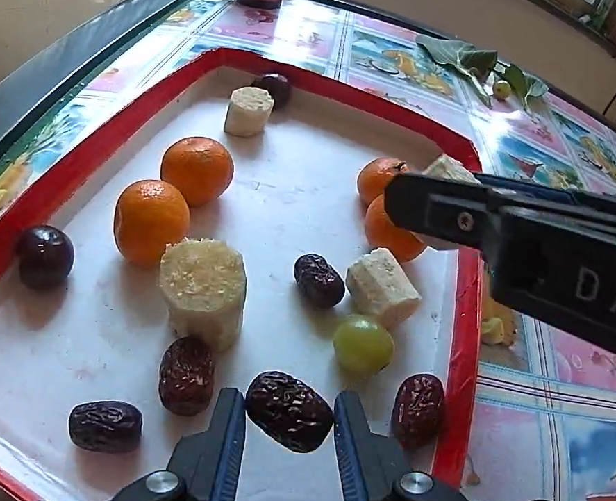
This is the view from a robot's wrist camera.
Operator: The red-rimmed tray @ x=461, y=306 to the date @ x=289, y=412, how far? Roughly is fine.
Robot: 11 centimetres
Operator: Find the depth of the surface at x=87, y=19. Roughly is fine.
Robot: 111 centimetres
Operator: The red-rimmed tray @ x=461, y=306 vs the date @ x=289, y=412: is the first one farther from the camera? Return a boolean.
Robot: True
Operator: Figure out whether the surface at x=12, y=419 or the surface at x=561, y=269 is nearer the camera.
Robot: The surface at x=561, y=269
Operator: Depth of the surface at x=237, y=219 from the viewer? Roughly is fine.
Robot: 21 centimetres
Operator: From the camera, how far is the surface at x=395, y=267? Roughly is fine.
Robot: 18 centimetres
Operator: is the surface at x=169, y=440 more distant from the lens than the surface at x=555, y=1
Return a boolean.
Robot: False
